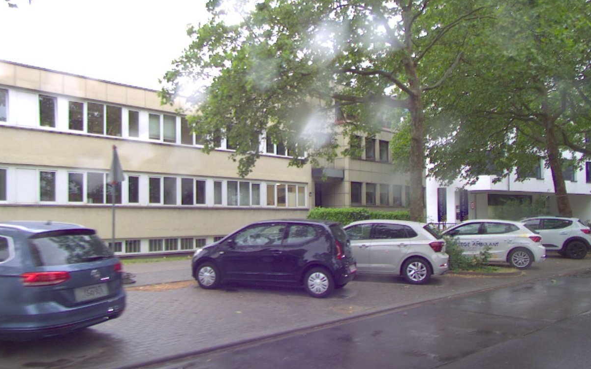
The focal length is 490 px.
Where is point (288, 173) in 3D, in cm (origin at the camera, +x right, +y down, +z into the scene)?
(-47, -57, 2787)

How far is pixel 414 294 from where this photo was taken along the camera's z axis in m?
9.83

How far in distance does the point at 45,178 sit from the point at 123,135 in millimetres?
3654

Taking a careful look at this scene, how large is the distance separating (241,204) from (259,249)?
15.5 metres

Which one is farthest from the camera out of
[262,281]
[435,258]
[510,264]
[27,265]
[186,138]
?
[186,138]

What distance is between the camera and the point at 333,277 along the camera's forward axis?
937 centimetres

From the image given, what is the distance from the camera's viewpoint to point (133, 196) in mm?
25335

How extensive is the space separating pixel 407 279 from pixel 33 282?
30.3ft

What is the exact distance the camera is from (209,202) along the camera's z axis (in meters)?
23.7

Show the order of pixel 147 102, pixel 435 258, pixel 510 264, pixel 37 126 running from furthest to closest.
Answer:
pixel 147 102
pixel 37 126
pixel 510 264
pixel 435 258

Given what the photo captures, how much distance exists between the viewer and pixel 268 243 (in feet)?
32.3

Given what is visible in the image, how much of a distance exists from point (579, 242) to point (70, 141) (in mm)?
19648

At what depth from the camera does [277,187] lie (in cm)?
3089

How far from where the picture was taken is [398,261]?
38.5ft

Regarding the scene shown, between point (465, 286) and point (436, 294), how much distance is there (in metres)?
1.65

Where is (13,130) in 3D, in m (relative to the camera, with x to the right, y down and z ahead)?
(-10.34, -1.93, 16.79)

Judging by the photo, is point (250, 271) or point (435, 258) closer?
point (250, 271)

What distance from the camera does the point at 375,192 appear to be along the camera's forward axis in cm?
3327

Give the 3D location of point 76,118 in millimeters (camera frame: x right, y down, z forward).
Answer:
(-10226, -3001, 21851)

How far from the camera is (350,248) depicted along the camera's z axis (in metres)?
9.70

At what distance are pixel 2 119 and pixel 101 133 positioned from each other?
3.89 meters

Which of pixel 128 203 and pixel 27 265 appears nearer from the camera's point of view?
pixel 27 265

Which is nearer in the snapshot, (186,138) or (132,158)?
(132,158)
